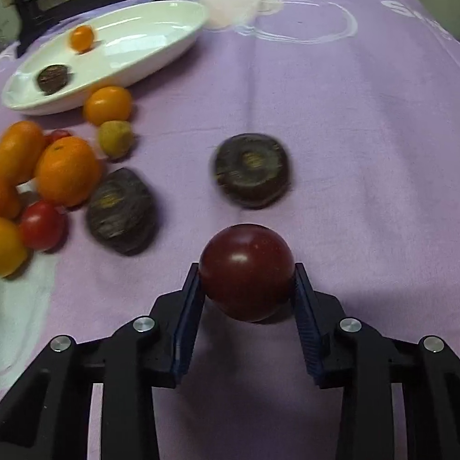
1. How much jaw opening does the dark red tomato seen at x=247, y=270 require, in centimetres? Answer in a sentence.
The dark red tomato seen at x=247, y=270 is approximately 3.6 cm in width.
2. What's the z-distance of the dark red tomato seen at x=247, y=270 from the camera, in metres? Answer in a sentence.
In camera coordinates, the dark red tomato seen at x=247, y=270 has a depth of 0.097 m.
